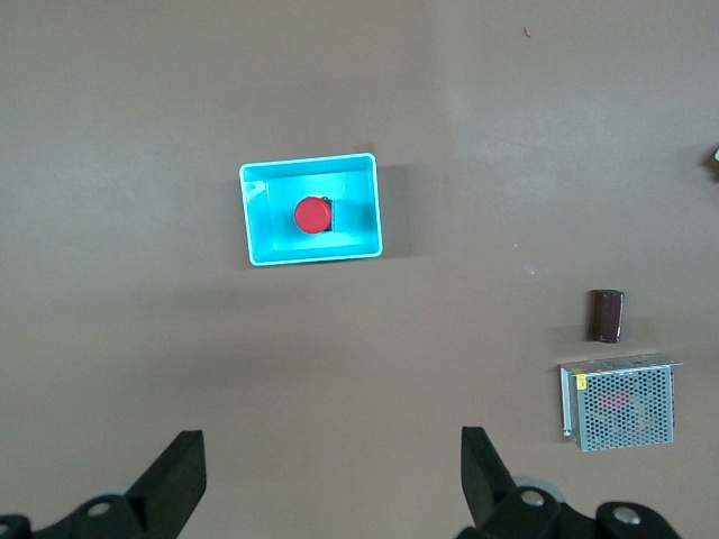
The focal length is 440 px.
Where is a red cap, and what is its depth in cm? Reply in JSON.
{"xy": [312, 213], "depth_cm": 45.5}
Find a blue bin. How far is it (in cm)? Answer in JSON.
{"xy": [343, 180], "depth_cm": 52.5}
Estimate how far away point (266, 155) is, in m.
0.53
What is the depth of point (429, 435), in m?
0.57
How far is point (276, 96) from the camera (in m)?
0.52
